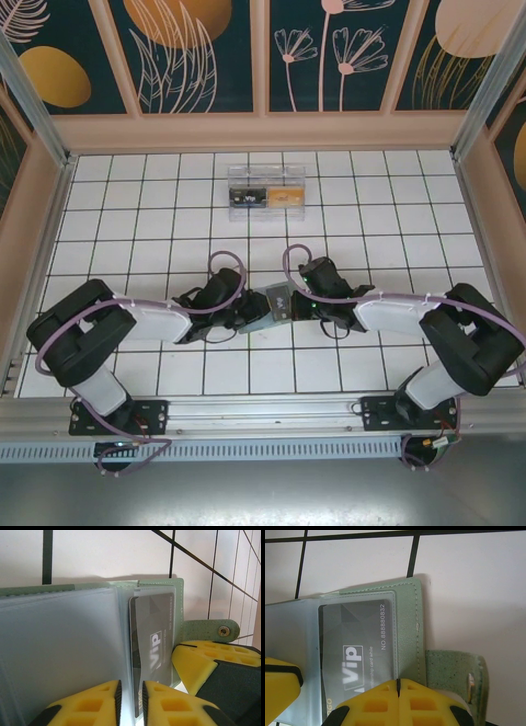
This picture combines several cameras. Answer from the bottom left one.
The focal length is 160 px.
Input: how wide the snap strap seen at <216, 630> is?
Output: 2.0 cm
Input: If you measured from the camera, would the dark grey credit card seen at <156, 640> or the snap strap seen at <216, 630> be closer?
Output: the dark grey credit card
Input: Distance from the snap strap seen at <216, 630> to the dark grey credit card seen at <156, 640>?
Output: 6.5 cm
